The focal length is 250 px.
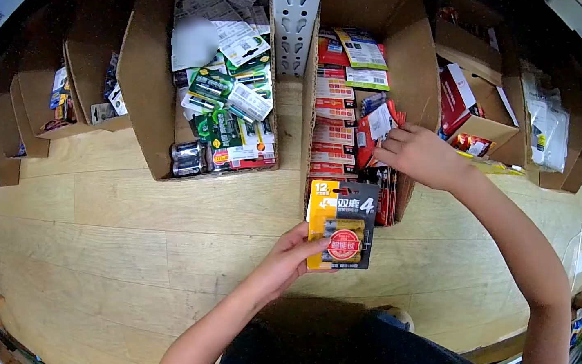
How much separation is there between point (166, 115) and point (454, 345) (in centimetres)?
89.7

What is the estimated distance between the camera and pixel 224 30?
38.7cm

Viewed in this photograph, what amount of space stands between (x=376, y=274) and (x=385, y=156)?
0.284 metres

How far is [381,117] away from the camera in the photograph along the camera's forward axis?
38.3 centimetres

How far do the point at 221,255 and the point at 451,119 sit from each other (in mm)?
514

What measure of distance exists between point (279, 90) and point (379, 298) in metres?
0.474

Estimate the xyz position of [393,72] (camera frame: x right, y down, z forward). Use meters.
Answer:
(0.184, -0.210, 0.408)

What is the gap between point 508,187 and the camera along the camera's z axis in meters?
0.501

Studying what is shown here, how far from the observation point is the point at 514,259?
0.619ft

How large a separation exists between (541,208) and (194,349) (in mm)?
950

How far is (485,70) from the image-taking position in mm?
391

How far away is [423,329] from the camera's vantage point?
1.559ft

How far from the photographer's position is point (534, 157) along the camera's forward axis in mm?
380

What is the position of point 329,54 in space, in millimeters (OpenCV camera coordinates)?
(67, -244, 431)

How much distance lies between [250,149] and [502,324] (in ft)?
2.850

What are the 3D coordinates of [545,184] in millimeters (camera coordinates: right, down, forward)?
(807, -35, 493)

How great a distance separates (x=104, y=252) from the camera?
45.9cm

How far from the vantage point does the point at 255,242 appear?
459mm
